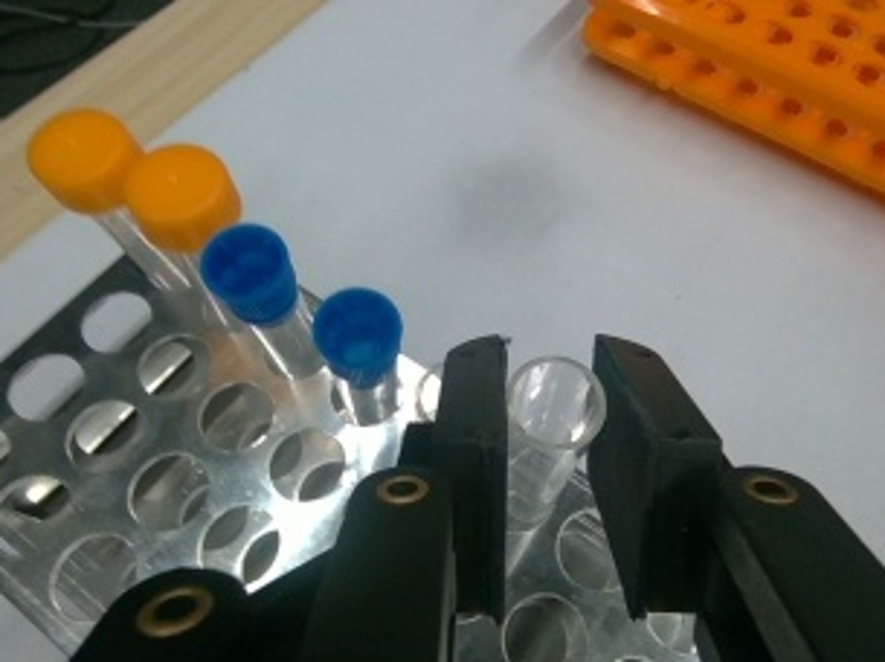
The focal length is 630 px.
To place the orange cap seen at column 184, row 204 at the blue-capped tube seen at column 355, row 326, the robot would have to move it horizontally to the right in the image.
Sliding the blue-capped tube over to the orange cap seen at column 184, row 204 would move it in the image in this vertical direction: up.
